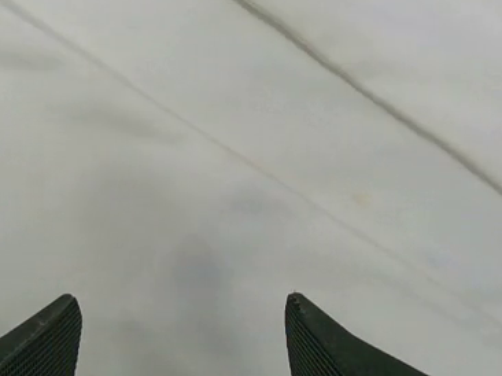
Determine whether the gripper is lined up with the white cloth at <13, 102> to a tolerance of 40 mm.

Nope

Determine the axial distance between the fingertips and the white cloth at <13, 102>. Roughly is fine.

10 cm

